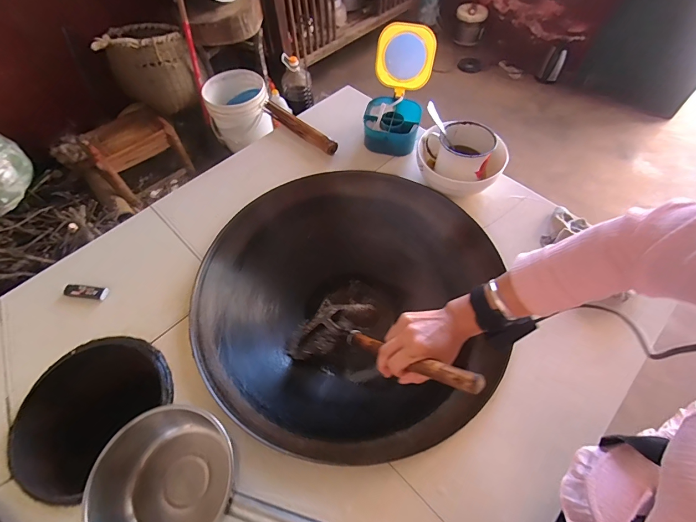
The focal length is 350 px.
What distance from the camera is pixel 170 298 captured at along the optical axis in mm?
659

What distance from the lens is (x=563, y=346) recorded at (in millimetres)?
576

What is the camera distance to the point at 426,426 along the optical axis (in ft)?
1.776

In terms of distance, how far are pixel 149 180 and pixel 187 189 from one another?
149.7cm

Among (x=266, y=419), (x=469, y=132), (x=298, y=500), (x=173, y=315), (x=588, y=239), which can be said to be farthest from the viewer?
(x=469, y=132)

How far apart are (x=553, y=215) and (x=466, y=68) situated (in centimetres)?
223.2

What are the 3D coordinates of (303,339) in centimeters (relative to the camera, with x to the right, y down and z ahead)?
(-8.8, 15.8, 70.5)

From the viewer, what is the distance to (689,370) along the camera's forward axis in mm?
460

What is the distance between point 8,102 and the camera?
176.4 cm

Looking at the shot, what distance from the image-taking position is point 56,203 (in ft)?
5.076

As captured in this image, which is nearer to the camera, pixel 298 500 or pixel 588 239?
pixel 588 239

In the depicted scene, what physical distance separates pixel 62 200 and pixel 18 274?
1.295 ft

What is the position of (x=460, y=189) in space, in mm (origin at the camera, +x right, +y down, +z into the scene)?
(226, -143, 706)

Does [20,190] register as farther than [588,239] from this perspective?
Yes

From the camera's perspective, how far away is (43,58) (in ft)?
5.847

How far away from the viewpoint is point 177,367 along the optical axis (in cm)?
57.9

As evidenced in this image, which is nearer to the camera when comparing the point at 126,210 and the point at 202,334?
the point at 202,334

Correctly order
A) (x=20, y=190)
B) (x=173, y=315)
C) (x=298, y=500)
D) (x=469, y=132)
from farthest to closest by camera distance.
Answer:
(x=20, y=190)
(x=469, y=132)
(x=173, y=315)
(x=298, y=500)

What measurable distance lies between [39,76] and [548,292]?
2.485m

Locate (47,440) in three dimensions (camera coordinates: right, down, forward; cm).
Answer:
(-45.9, 27.4, 53.8)

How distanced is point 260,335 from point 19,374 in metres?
0.396

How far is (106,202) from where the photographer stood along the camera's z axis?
5.488 feet

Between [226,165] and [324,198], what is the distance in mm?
260
